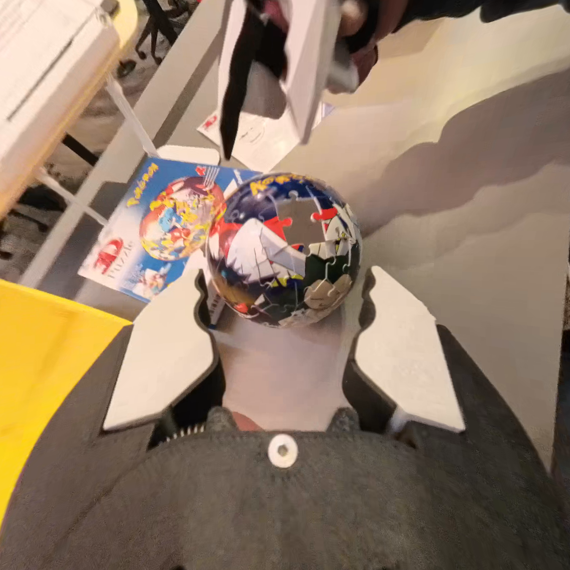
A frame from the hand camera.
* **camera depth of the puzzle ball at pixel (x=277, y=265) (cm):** 14.6
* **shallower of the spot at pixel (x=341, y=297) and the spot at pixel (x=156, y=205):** spot at pixel (x=341, y=297)
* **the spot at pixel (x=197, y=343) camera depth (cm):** 7.8
